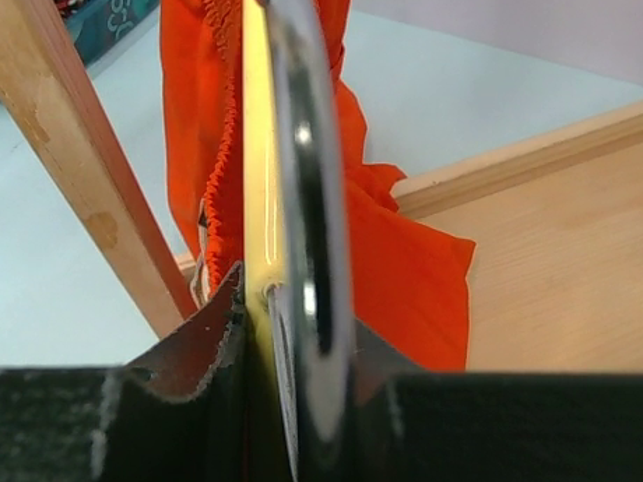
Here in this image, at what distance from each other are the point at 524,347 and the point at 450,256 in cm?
9.0

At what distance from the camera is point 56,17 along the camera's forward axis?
0.490 feet

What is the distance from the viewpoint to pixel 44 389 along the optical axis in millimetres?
34

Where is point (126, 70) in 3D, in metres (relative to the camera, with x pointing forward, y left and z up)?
(0.658, 0.245, 0.214)

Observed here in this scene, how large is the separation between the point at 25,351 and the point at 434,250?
1.164ft

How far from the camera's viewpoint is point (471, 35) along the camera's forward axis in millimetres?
661

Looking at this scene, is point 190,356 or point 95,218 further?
point 95,218

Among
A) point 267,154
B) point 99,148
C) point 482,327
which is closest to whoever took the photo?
point 267,154

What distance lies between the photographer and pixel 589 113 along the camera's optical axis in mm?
593

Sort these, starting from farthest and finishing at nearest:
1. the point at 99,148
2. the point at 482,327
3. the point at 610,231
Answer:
the point at 610,231 > the point at 482,327 > the point at 99,148

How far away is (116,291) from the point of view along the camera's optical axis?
484 millimetres

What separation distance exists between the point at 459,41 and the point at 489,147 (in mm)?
175

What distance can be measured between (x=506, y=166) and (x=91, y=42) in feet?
1.651

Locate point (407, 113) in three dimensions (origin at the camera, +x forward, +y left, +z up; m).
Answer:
(0.599, -0.093, 0.139)

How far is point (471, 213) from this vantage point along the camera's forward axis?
1.703 feet

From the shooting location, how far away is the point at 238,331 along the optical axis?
0.098 meters

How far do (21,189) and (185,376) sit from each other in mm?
569

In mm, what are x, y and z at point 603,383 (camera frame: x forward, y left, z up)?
(36, -18, -9)

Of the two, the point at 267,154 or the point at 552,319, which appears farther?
the point at 552,319

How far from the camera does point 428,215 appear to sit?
0.516 m

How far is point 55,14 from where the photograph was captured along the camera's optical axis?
14.8cm

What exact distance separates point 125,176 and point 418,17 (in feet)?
1.913

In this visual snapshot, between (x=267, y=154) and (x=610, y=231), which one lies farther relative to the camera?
(x=610, y=231)
